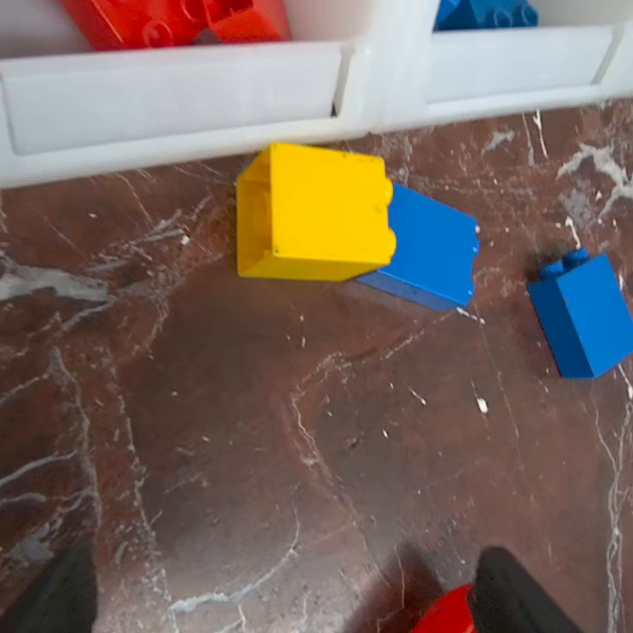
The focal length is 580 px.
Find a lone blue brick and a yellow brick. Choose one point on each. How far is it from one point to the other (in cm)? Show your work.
Lone blue brick: at (582, 318), depth ≈ 22.2 cm
Yellow brick: at (310, 224), depth ≈ 16.5 cm
Offset in the image plane ≈ 11.2 cm
Depth offset = 22.2 − 16.5 = 5.7 cm
Distance = √(offset in the image plane² + depth offset²) = √(11.2² + 5.7²) = 12.6 cm
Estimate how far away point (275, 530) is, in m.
0.176
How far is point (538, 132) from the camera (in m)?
0.256
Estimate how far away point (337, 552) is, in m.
0.182
